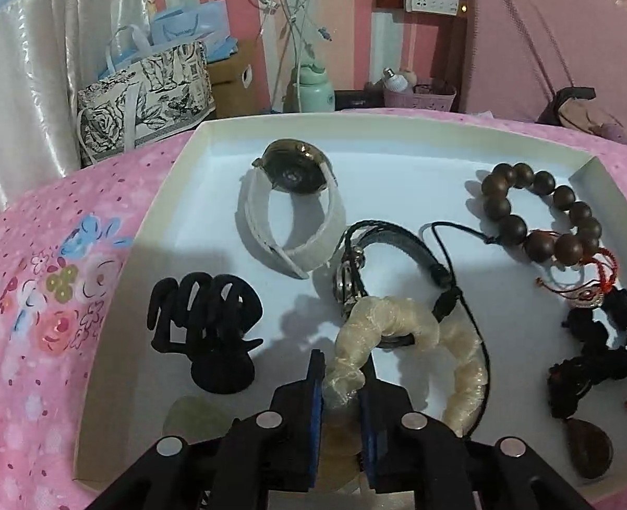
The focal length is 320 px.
**Could you estimate how far the white tray located at (192, 166) is from the camera, in centimetres? Answer in JSON.**
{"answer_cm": 20.9}

**Could you estimate how far the dark oval pendant located at (591, 448) is from the camera, in centimetres? Answer in JSON.**
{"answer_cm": 8.8}

**Could you estimate how far the white-strapped watch located at (293, 203) is from the camera, in centimetres? Answer in JSON.**
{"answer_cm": 20.2}

**Could you estimate how far the spot at pixel (208, 365) is from the camera, in centimetres? Answer in JSON.**
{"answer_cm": 13.2}

**Could you estimate how far the spot at pixel (270, 147) is from the camera, in centimetres? Answer in JSON.**
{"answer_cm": 17.7}

**Could you estimate how far the patterned gift bag located at (145, 93) is from the camera, in centimetres? Answer in JSON.**
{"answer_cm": 41.6}

**Along the viewing direction, how far away is the spot at pixel (569, 455), in centimetres? Answer in JSON.**
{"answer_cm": 9.5}

